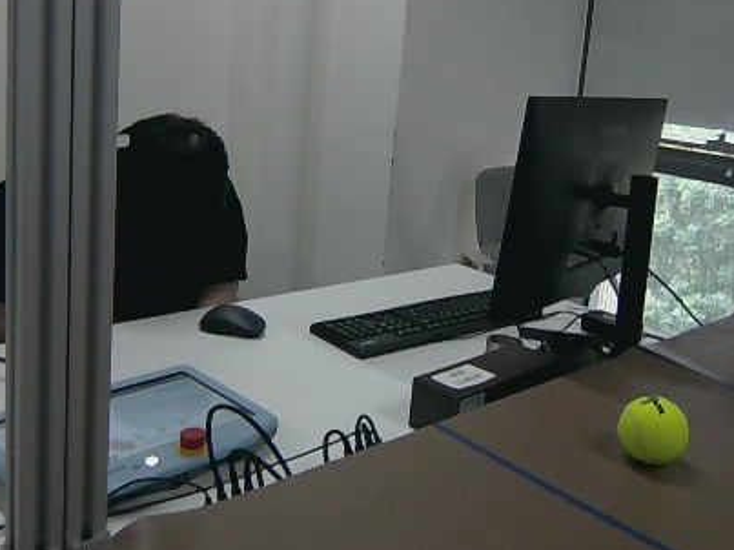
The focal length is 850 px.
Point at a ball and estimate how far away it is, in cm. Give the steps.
Position in the image: (652, 425)
Edges: (618, 430), (687, 430)
Size in the image = 687 - 618 = 69 px
Physical size ≈ 6.8 cm
Depth = focal length · physical size / size in the image = 850 · 6.8 / 69 = 83.8 cm
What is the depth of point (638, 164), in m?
1.423
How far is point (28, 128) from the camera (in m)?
0.531
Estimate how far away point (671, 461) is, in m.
0.857
